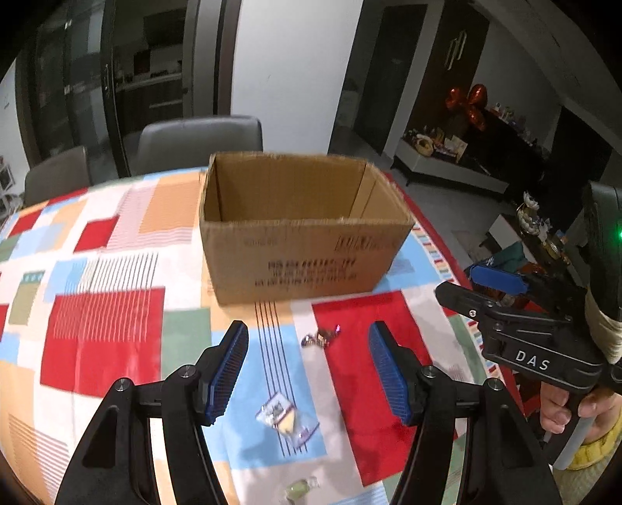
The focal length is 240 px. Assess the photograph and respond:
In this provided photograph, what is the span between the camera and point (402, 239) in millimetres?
268

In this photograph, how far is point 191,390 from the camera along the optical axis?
69 mm

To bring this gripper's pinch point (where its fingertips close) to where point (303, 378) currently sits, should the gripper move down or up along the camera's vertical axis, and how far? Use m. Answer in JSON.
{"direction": "down", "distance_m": 0.104}

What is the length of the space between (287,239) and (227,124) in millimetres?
509

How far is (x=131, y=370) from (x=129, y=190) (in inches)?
17.39

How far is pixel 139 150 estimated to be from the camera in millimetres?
494

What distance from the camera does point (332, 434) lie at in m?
0.23

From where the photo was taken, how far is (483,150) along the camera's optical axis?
2.15 m

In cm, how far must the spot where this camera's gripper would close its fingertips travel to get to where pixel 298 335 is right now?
18.4

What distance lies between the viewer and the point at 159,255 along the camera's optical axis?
346mm

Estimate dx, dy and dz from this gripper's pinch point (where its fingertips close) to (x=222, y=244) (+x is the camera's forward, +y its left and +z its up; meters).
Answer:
(0.085, 0.080, 0.053)

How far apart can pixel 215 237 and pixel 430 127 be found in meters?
2.71

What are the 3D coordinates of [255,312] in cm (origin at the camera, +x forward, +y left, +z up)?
(31.5, 7.1, -6.5)

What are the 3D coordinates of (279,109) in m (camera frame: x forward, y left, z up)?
(1.092, 0.156, 0.836)

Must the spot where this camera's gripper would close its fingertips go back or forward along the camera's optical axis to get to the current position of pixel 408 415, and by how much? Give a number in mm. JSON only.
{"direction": "back", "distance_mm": 68}

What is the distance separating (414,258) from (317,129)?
112.1 cm

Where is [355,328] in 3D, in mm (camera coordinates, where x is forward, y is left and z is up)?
(324, -66, -90)

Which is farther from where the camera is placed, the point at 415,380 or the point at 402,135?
the point at 402,135

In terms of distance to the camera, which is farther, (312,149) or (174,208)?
(312,149)

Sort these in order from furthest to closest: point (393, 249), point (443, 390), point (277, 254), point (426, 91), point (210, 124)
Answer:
point (426, 91)
point (210, 124)
point (393, 249)
point (277, 254)
point (443, 390)

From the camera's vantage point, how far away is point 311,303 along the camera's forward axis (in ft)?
1.11

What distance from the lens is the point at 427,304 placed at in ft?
1.21

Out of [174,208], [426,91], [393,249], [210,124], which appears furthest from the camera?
[426,91]

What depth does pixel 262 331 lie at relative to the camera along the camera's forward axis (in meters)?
0.30

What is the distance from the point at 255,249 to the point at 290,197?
0.16 m

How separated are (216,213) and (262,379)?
0.743 ft

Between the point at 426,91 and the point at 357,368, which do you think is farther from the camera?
the point at 426,91
